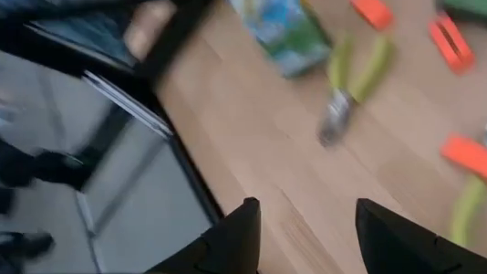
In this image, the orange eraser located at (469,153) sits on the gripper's right.
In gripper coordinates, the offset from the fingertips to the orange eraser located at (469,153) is 15.1 cm right, 2.9 cm down and 14.8 cm forward.
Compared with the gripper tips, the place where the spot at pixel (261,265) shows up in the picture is lower.
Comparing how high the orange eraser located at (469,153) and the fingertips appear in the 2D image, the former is higher.
